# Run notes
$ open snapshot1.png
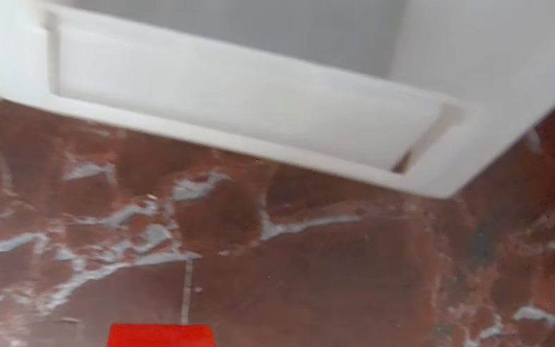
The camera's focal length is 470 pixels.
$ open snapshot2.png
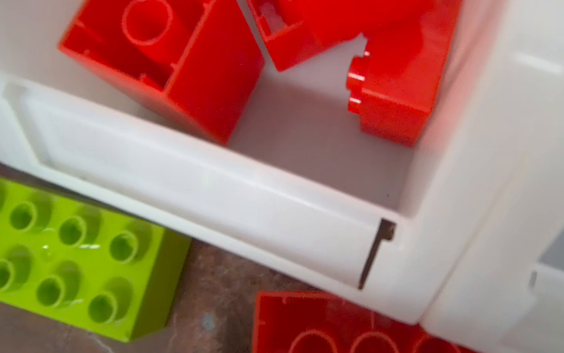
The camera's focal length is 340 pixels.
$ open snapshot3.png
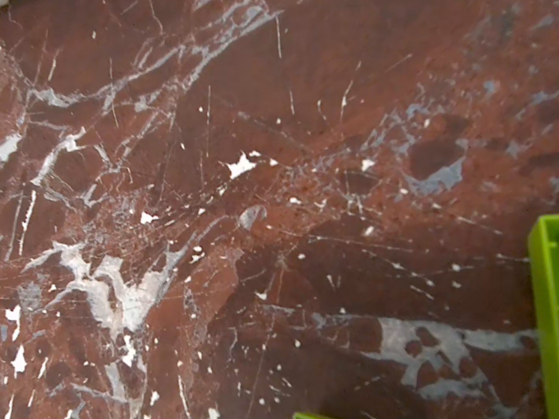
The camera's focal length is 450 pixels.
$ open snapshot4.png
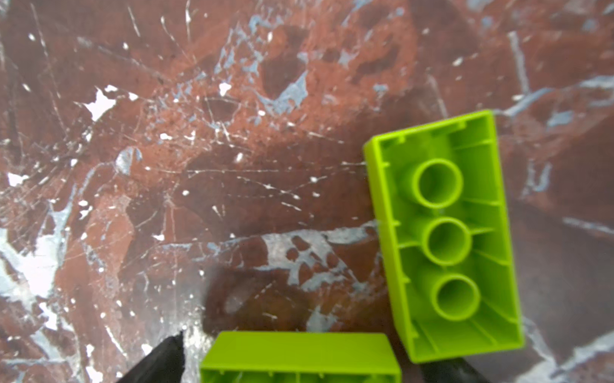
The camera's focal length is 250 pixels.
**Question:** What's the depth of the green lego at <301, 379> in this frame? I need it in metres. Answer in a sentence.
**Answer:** From the viewpoint of this photo, the green lego at <301, 379> is 0.084 m away.

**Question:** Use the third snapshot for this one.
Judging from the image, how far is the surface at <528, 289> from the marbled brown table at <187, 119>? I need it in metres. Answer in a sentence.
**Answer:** Measured point to point, the surface at <528, 289> and the marbled brown table at <187, 119> are 0.148 m apart.

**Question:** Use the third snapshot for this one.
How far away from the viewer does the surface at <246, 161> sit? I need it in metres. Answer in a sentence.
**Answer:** Looking through the camera, the surface at <246, 161> is about 0.201 m away.

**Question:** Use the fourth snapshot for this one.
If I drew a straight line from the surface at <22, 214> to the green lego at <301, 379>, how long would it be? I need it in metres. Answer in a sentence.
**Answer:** The distance of the surface at <22, 214> from the green lego at <301, 379> is about 0.133 m.

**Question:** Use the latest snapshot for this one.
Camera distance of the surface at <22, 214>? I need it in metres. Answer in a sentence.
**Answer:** The distance from the camera to the surface at <22, 214> is 0.106 m.

